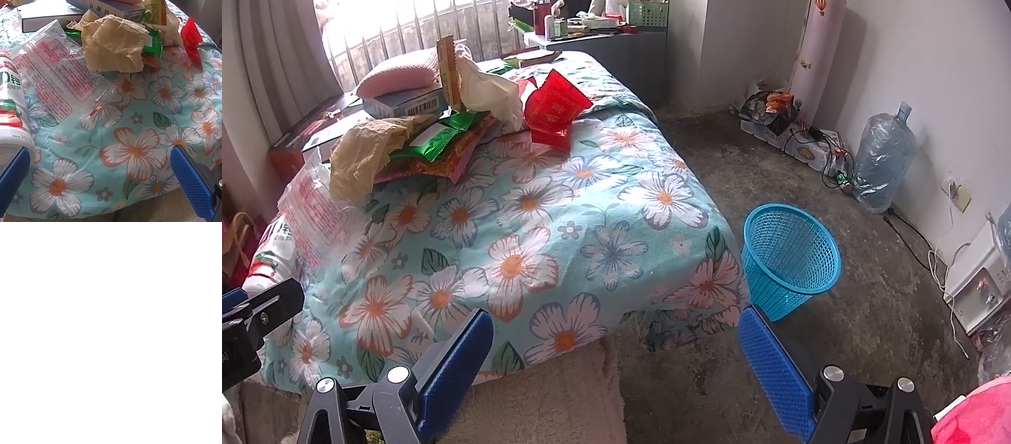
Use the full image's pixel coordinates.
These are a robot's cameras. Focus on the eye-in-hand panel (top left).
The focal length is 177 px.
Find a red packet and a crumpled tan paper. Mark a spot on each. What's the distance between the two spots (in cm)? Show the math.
Red packet: at (191, 37), depth ≈ 33.7 cm
Crumpled tan paper: at (113, 43), depth ≈ 19.9 cm
Offset in the image plane ≈ 19.9 cm
Depth offset = 33.7 − 19.9 = 13.8 cm
Straight-line distance = √(offset in the image plane² + depth offset²) = √(19.9² + 13.8²) = 24.2 cm
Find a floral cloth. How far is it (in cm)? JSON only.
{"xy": [128, 123], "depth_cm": 22.7}
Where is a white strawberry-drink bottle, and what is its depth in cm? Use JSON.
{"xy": [2, 106], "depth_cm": 15.9}
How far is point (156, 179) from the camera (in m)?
0.188
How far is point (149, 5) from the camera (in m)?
0.262
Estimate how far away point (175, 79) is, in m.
0.288
